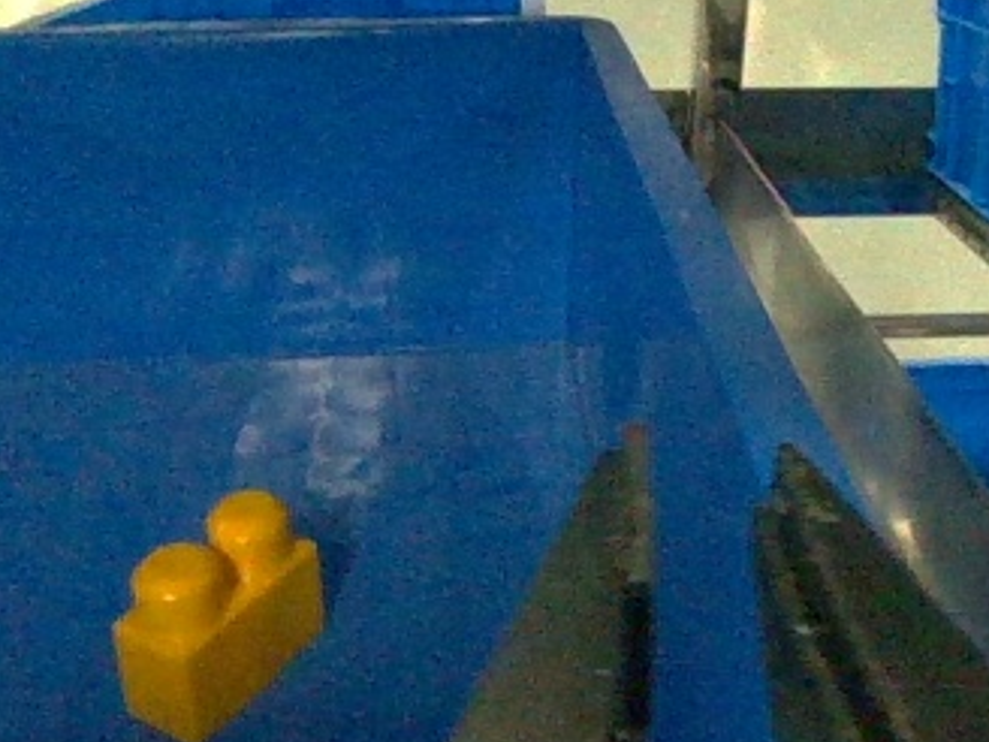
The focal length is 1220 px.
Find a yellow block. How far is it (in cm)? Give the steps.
Pixel: (221, 613)
Opposite edges: (127, 700), (293, 534)
Span in the image = √((293 − 127)² + (700 − 534)²) = 235 px
Actual span ≈ 7.1 cm
Depth = focal length × actual span / span in the image = 1220 × 7.1 / 235 = 36.9 cm
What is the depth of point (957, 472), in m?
0.477
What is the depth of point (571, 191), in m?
0.584
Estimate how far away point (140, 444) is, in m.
0.531
